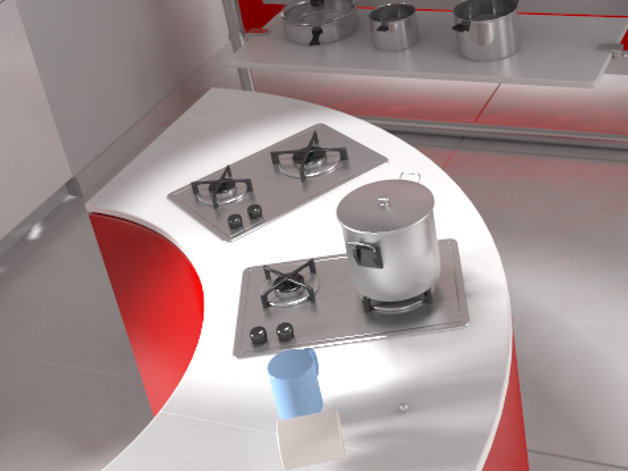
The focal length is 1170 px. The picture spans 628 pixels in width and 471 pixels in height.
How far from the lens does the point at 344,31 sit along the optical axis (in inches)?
180

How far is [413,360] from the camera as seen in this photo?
2.16 metres

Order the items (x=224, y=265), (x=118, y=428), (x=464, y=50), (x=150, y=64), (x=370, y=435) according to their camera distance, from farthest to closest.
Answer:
(x=150, y=64) > (x=464, y=50) > (x=118, y=428) > (x=224, y=265) > (x=370, y=435)

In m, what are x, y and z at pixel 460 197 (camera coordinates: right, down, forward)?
(0.33, -0.08, 2.59)

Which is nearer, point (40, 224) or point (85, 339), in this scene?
point (85, 339)

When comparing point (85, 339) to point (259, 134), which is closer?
point (259, 134)

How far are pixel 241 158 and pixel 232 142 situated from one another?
10 centimetres

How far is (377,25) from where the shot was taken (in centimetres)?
436

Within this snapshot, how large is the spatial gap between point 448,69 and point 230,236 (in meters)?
1.81

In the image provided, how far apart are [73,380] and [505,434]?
201cm

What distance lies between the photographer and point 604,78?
4801mm

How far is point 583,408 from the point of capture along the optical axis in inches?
127

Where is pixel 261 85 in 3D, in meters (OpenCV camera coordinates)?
(-0.24, -0.68, 5.31)

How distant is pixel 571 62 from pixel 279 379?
2.43 metres

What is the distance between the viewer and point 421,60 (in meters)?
4.29

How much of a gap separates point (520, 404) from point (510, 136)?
7.62 ft

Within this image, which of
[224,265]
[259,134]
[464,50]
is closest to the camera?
[224,265]

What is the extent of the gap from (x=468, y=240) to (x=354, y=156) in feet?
1.56

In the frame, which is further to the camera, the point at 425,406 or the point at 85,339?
the point at 85,339

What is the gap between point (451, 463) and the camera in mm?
1924

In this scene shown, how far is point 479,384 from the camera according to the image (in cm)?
207

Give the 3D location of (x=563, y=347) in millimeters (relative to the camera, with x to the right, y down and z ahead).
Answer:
(740, 331, 3449)

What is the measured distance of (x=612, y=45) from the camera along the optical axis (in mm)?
4102
